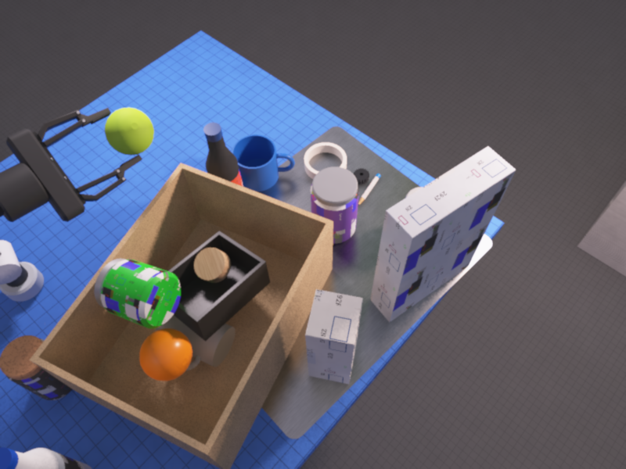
Input: Give me the range from the camera to the jar @ (336, 200). No need to be exact.
Output: Approx. 932 mm
Input: What is the distance between the camera and the bin @ (210, 291)? No need to be exact.
Output: Approx. 917 mm
Input: Is it the spot at pixel (419, 292) or the spot at pixel (482, 299) that's farther from the camera?
Output: The spot at pixel (482, 299)
Input: Next: depth of the spot at pixel (575, 141) minus depth of the spot at pixel (305, 199). No need to be exact.
Output: Approx. 1239 mm
